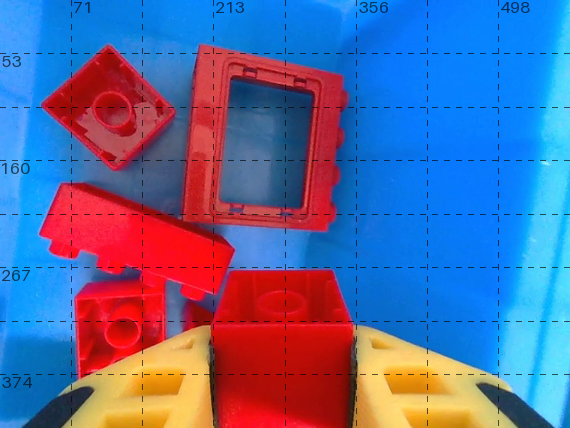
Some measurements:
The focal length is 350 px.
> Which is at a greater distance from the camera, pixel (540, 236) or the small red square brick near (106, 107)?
small red square brick near (106, 107)
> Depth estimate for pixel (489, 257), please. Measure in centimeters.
8.1
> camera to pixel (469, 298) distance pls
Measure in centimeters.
8.5
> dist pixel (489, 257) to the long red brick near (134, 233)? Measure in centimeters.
10.7
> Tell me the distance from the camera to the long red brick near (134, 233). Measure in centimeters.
12.1
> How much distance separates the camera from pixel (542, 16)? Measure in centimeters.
7.7
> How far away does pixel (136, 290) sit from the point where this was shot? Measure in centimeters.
13.4
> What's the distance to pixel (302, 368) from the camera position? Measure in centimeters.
7.2
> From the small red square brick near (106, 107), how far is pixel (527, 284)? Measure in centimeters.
13.9
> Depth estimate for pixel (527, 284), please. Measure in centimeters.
7.5
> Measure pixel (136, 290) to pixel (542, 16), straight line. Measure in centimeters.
14.6
